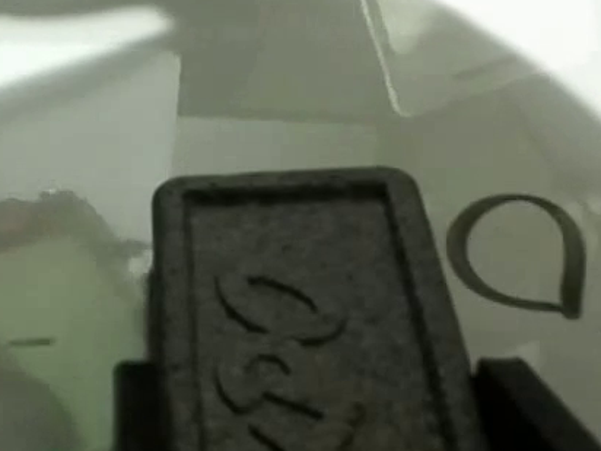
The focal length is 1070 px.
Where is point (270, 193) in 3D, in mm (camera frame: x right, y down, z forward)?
(-6, -6, 192)

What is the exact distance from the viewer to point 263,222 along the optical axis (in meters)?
0.188

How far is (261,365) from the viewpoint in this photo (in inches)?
6.56

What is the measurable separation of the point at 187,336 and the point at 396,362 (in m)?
0.033

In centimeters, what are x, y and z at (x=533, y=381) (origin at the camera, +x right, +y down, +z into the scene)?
(3.3, 2.3, 16.1)

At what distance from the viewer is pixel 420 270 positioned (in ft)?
0.593

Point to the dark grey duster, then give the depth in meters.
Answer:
[296, 276], 0.181 meters

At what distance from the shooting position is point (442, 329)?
6.78 inches

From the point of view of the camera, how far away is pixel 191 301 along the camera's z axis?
17.3cm

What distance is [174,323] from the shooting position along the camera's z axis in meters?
0.169

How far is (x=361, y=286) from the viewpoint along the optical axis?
0.593ft

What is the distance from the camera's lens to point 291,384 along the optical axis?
16.3 centimetres
